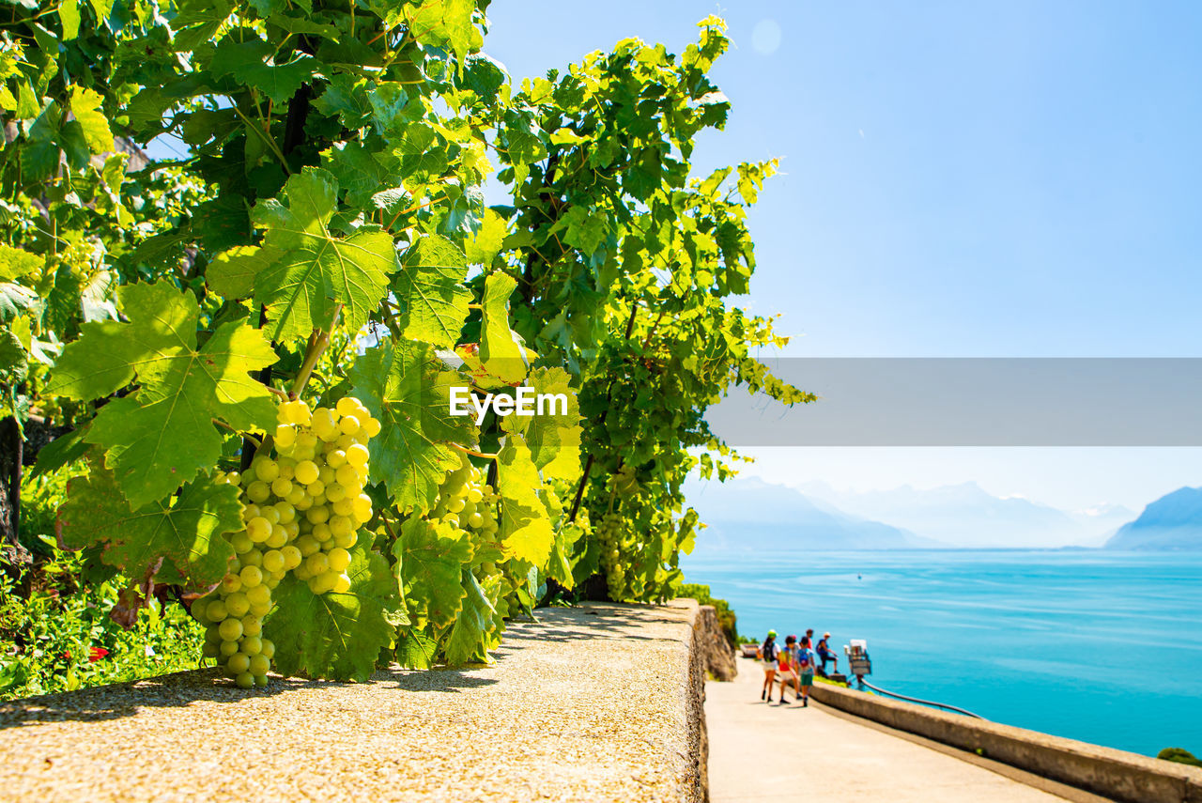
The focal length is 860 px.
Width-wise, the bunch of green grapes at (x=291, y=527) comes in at 10.7 cm.
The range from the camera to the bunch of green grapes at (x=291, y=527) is 61.2 cm.
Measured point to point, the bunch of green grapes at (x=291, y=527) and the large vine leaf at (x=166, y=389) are 12.6 cm apart.
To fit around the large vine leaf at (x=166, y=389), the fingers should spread 14.7 cm.
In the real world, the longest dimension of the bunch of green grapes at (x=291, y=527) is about 21.4 cm.
